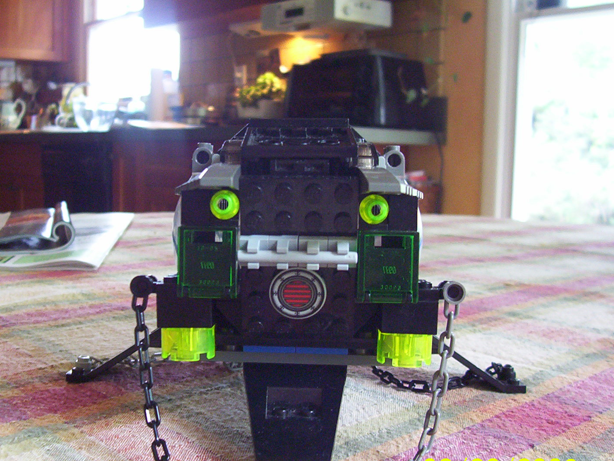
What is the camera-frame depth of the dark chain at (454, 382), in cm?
34.8
